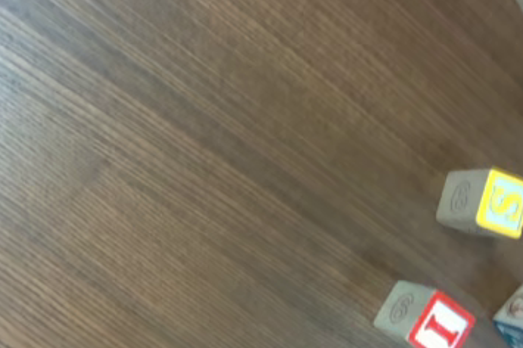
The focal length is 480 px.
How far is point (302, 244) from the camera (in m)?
0.25
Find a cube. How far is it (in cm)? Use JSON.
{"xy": [420, 317], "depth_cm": 23.5}
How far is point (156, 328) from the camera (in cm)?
23.6
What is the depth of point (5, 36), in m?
0.22
